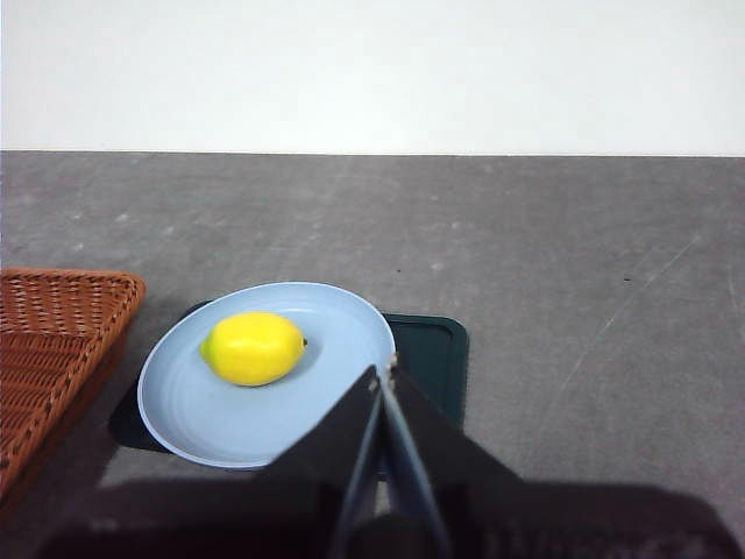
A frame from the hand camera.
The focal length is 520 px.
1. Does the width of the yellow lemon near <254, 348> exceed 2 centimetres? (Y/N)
Y.
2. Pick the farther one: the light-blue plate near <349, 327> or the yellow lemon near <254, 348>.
The light-blue plate.
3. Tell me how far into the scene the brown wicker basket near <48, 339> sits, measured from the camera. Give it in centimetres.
47.4 centimetres.
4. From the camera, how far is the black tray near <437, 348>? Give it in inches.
17.8 inches.
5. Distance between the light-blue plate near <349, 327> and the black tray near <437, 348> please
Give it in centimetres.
7.9 centimetres.
